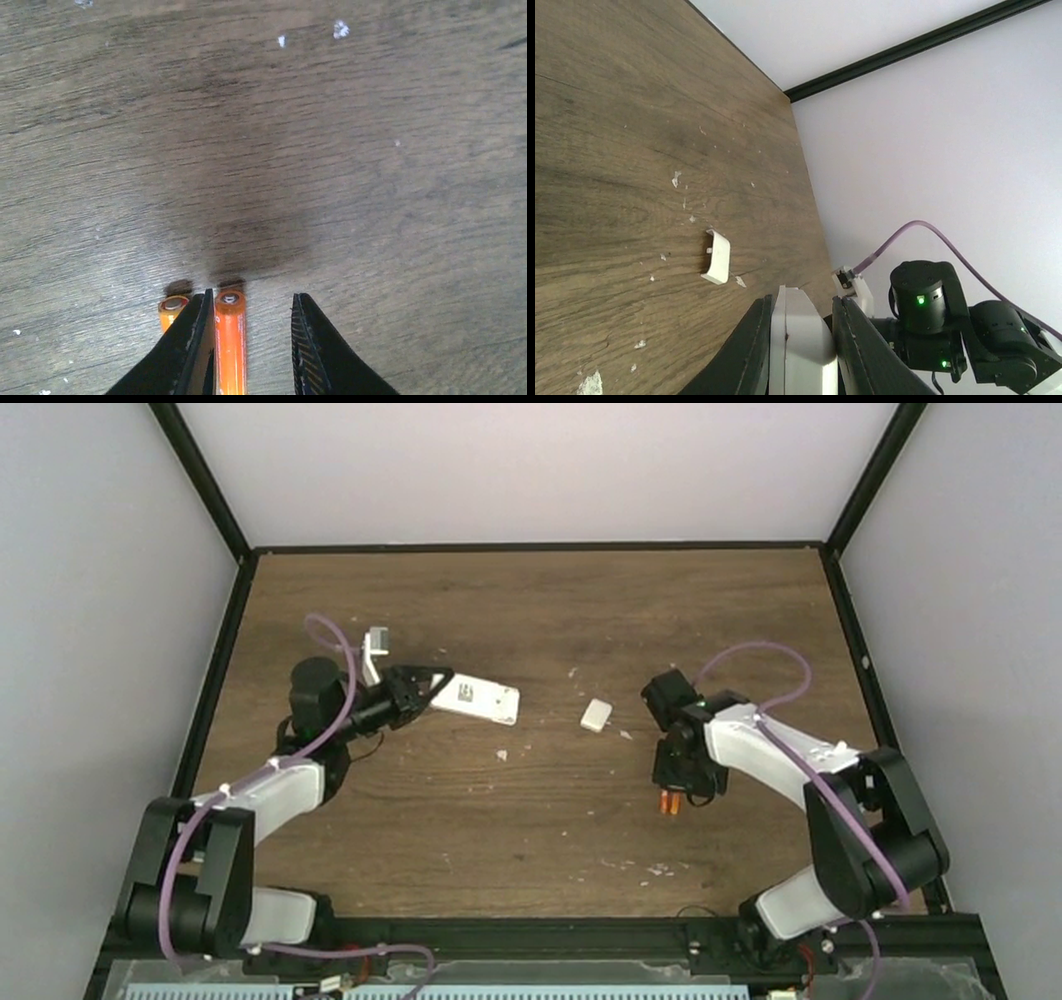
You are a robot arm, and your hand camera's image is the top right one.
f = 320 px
### Estimate the distance from the camera to the remote near x=800, y=350. In centimetres, please.
6.3

### Between the point at x=724, y=225 and the point at x=647, y=81, which is nearer the lens?
point at x=647, y=81

### Please tell me the depth of the point at x=692, y=322 as seen from the camera. In centimetres, please.
30.4

